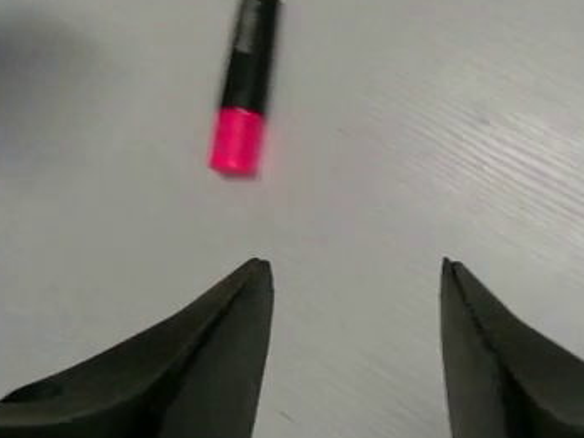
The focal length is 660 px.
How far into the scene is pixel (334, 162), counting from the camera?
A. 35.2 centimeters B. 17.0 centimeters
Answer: A
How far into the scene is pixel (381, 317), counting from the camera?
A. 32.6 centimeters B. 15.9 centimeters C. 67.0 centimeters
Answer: A
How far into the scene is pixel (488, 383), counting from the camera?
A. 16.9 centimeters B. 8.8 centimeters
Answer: B
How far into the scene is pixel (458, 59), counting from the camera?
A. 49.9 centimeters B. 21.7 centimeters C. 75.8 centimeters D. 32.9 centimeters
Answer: D
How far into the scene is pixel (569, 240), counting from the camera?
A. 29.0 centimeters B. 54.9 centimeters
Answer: A
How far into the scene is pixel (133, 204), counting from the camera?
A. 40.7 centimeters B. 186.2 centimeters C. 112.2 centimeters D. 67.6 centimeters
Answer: A
